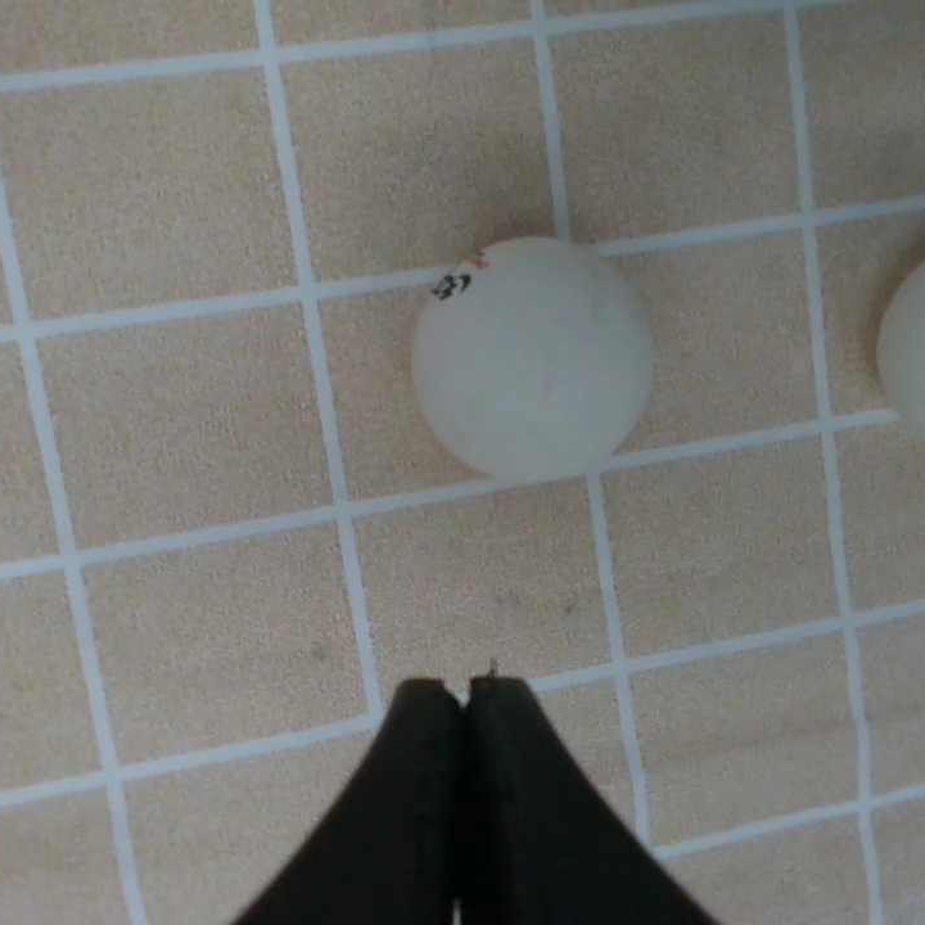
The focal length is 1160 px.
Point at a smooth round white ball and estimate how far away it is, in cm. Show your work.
Position in the image: (533, 361)
Opposite edges: (533, 238), (533, 481)
Size in the image = 481 - 238 = 243 px
True size ≈ 3.8 cm
Distance from the camera = focal length · true size / size in the image = 1160 · 3.8 / 243 = 18.1 cm
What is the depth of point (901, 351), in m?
0.20
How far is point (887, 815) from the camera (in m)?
0.24
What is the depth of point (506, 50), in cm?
20.2
